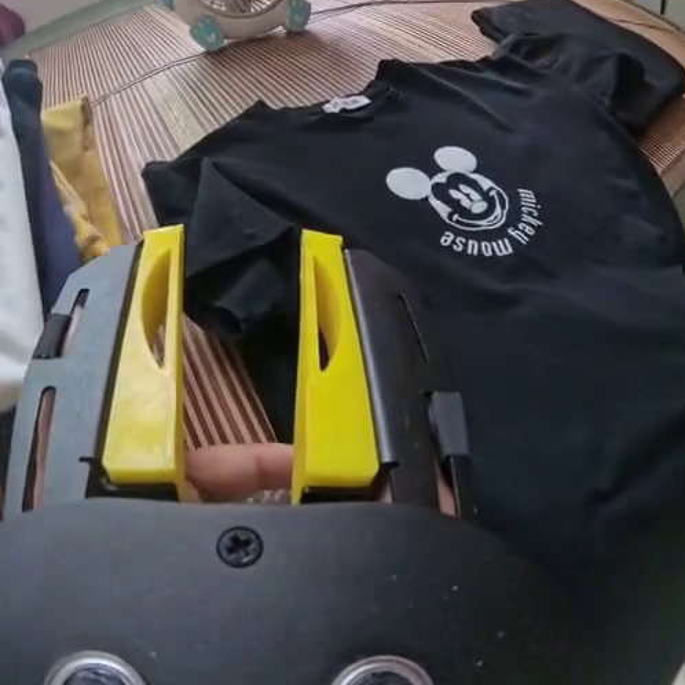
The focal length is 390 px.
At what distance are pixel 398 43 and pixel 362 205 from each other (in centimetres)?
44.1

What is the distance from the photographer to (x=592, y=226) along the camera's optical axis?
39.8 centimetres

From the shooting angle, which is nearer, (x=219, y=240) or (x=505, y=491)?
(x=505, y=491)

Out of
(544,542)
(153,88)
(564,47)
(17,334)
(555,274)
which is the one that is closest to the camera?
(17,334)

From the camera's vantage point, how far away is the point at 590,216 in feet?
1.321

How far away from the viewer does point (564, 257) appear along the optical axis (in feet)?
1.254

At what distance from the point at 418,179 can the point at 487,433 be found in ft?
0.958

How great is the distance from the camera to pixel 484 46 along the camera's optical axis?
567 millimetres

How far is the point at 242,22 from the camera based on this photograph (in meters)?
0.559

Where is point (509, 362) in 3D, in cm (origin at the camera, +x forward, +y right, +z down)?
(33.4, 14.7, 2.2)

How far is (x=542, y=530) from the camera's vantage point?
22.9 cm

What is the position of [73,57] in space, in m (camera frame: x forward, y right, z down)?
(0.681, -0.719, -0.770)

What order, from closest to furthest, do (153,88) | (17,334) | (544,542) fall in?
(17,334)
(544,542)
(153,88)

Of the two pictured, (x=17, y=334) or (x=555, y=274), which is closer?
(x=17, y=334)

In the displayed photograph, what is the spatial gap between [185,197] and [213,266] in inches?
4.41

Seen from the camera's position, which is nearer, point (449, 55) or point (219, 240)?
point (219, 240)

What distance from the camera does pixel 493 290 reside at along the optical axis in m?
0.369

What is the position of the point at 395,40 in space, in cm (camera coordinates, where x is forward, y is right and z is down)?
(58.6, 13.2, -55.1)

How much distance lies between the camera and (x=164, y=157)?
17.27 inches

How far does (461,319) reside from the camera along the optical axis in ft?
1.180

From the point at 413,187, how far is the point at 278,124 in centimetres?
20.2

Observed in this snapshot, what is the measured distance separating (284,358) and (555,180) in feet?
1.286

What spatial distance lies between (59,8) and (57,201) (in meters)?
1.676
